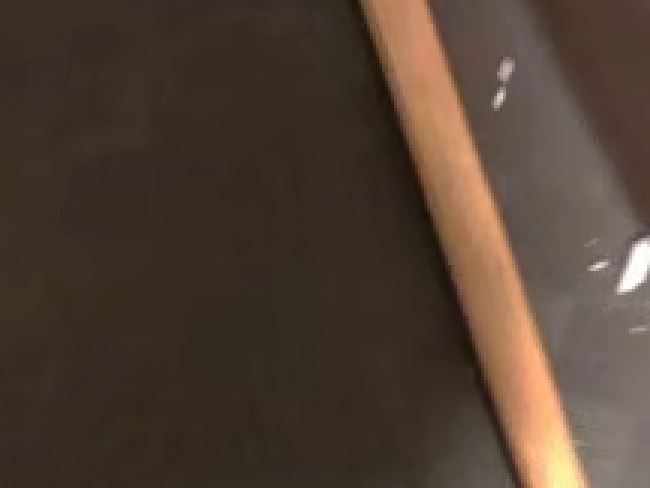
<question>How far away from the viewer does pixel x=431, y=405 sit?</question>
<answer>approximately 12.4 cm</answer>
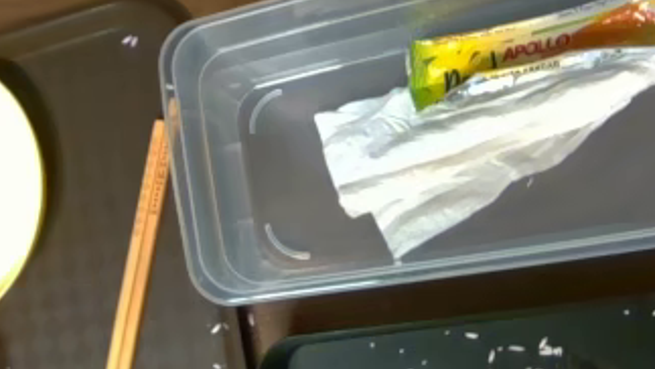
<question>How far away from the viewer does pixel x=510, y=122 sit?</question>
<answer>approximately 35.6 cm</answer>
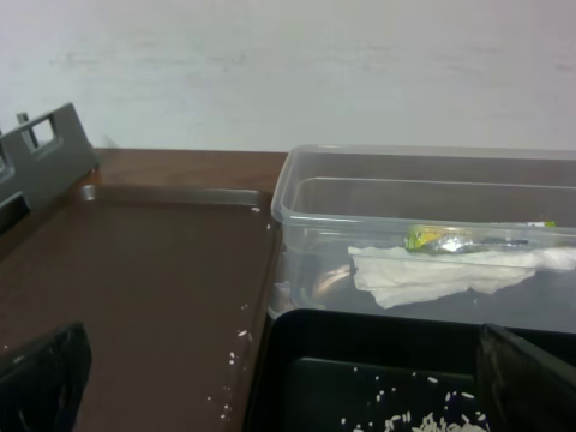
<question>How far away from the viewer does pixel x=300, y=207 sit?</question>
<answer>approximately 39.3 cm</answer>
